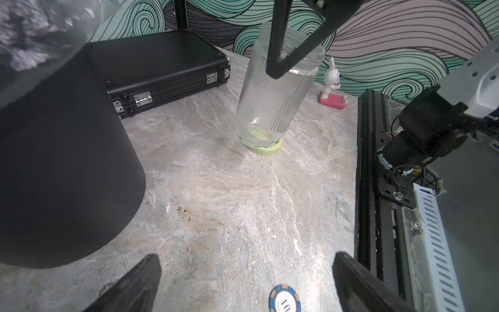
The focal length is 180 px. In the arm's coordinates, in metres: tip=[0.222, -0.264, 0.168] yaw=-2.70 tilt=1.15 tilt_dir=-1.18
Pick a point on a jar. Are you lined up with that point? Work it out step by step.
Jar: pixel (271, 99)
Where the gripper would land if lowered straight down: (233, 288)
Error right in the image ~ 0.031 m
Error up in the image ~ 0.158 m
Image right, in the arm's axes = (cos(yaw), sin(yaw)) = (cos(-2.70), sin(-2.70)) = (-0.904, -0.427)
Image up, in the arm's axes = (-sin(yaw), cos(yaw)) = (0.427, -0.904)
Move = error right * image right + error up * image up = 0.031 * (-0.904, -0.427) + 0.158 * (0.427, -0.904) = (0.039, -0.156) m
Goal = tip + move = (0.222, -0.264) + (0.039, -0.156) = (0.261, -0.420) m
Length of the move = sqrt(0.039**2 + (-0.156)**2) = 0.161 m
Lined up (within 0.02 m)? 0.161 >= 0.02, so no
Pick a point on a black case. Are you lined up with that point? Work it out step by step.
Black case: pixel (151, 69)
Where the gripper would land if lowered straight down: (233, 288)
Error right in the image ~ -0.197 m
Error up in the image ~ 0.363 m
Image right, in the arm's axes = (cos(yaw), sin(yaw)) = (cos(-2.70), sin(-2.70)) = (-0.904, -0.427)
Image up, in the arm's axes = (-sin(yaw), cos(yaw)) = (0.427, -0.904)
Move = error right * image right + error up * image up = -0.197 * (-0.904, -0.427) + 0.363 * (0.427, -0.904) = (0.333, -0.244) m
Goal = tip + move = (0.222, -0.264) + (0.333, -0.244) = (0.555, -0.508) m
Length of the move = sqrt(0.333**2 + (-0.244)**2) = 0.413 m
Lined up (within 0.02 m)? 0.413 >= 0.02, so no
